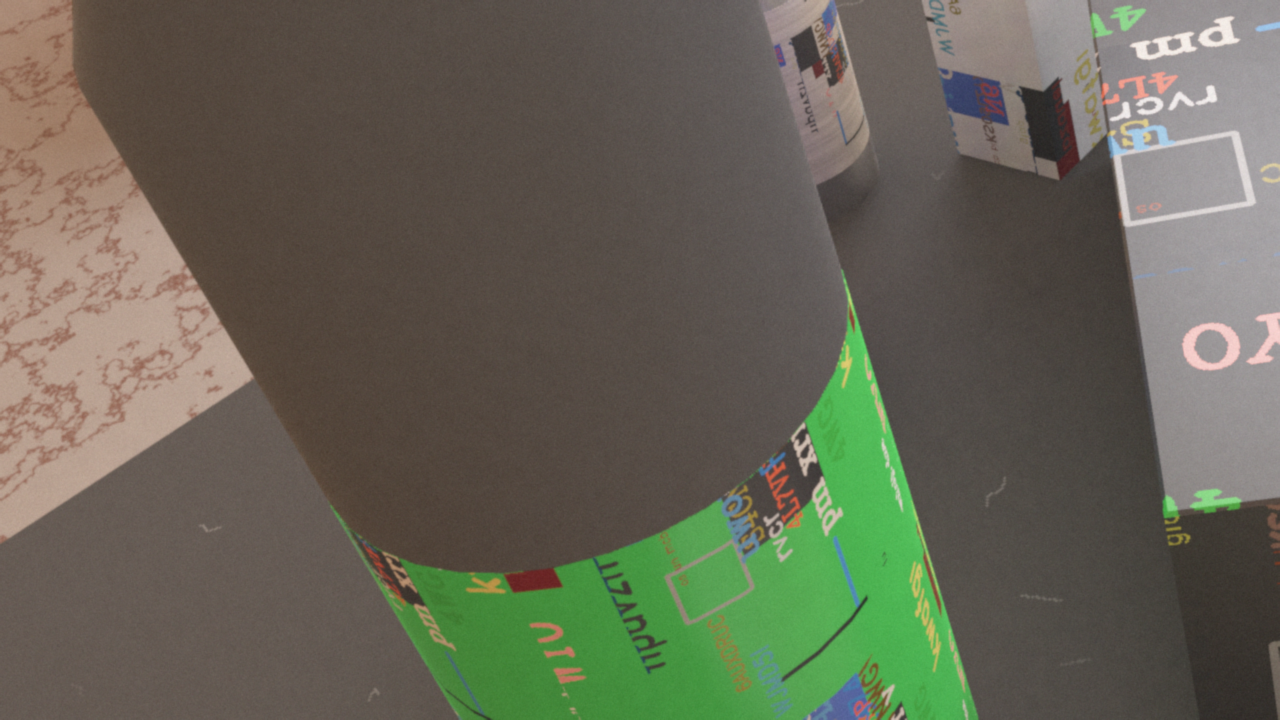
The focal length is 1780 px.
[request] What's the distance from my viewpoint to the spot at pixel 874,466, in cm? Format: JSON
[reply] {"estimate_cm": 27.6}
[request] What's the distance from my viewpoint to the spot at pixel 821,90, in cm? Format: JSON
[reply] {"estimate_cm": 52.2}
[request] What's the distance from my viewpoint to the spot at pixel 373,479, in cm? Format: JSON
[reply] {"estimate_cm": 24.5}
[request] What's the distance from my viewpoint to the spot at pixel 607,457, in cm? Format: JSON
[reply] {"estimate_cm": 23.6}
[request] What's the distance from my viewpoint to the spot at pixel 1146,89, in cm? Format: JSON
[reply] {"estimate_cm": 42.2}
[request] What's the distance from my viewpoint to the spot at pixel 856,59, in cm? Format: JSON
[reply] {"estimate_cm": 61.1}
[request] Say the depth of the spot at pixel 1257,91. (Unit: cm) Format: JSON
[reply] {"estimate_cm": 40.8}
